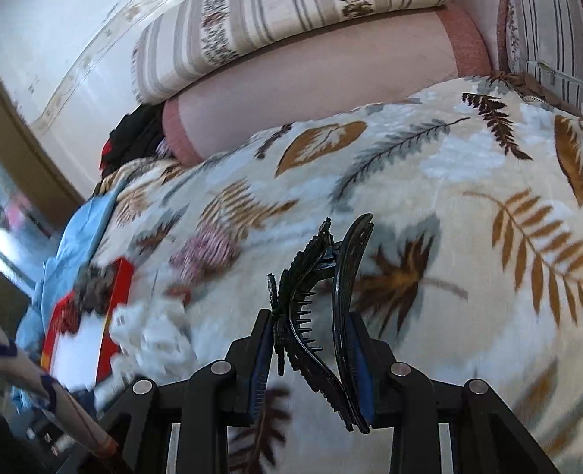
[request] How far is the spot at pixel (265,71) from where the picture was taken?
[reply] It's about 47.3cm away.
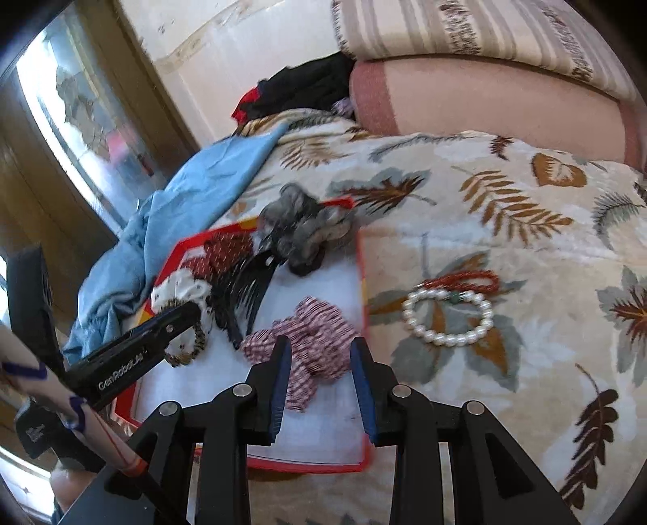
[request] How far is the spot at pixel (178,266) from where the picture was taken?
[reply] It's about 32.5cm away.
